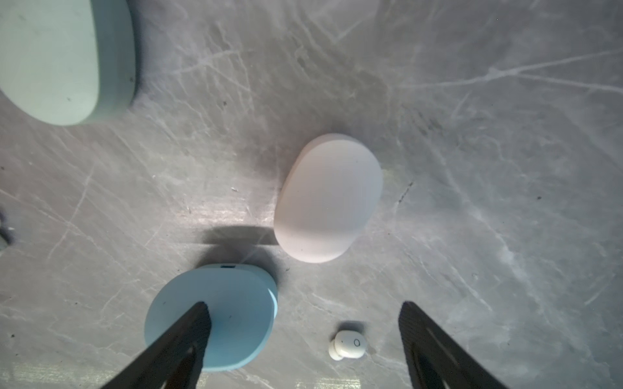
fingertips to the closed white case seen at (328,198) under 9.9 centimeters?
yes
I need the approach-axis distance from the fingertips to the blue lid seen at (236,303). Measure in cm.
roughly 1.4 centimeters
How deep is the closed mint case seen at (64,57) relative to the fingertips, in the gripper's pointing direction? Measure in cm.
roughly 2.6 centimeters
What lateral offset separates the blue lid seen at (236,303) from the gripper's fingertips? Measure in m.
left: 0.034 meters
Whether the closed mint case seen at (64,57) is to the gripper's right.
no
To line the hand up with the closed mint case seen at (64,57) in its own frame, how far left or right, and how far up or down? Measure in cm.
left: 8.2 centimeters; up: 9.2 centimeters
